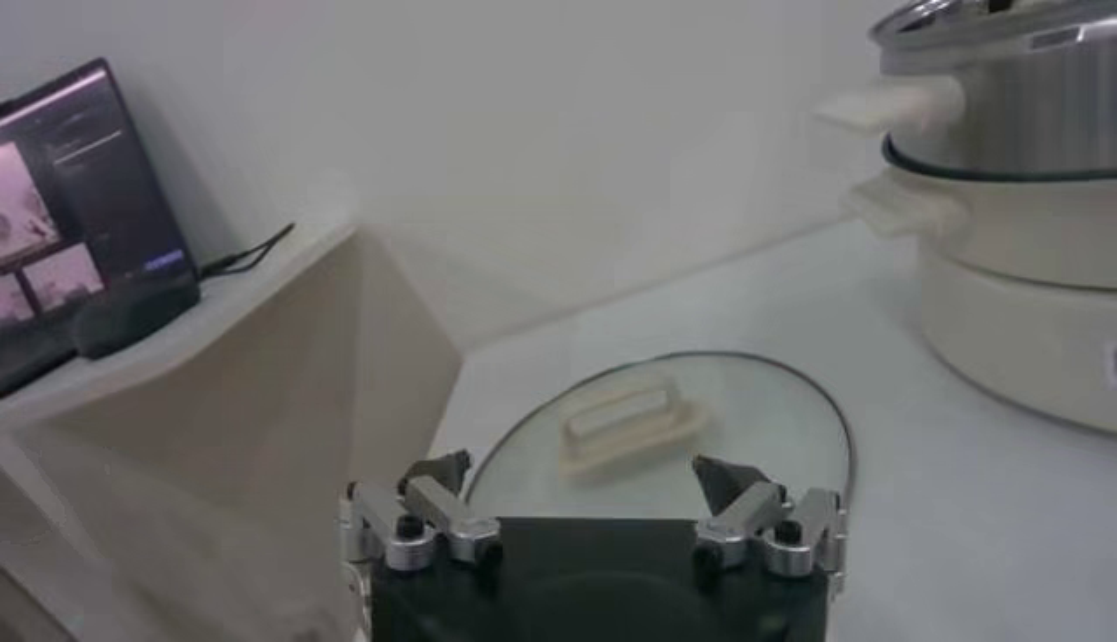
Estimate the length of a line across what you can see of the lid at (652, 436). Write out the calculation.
Physical size ≈ 26.6 cm
Edges: (507, 436), (849, 436)
Size in pixels = 849 − 507 = 342 px
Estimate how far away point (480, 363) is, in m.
0.66
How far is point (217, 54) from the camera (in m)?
0.60
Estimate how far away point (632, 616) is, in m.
0.13
